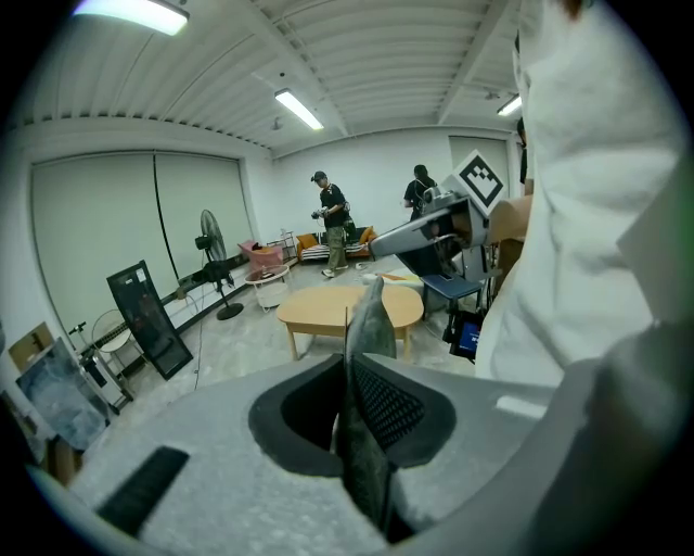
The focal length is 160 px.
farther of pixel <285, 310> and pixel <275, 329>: Pixel <275, 329>.
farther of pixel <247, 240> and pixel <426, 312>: Pixel <247, 240>.
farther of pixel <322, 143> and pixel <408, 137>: Pixel <322, 143>.
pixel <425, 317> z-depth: 1.51 meters.
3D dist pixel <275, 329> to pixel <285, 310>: 0.71 meters.
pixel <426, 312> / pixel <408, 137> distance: 3.53 meters.
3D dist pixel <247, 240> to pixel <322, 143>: 2.81 meters.
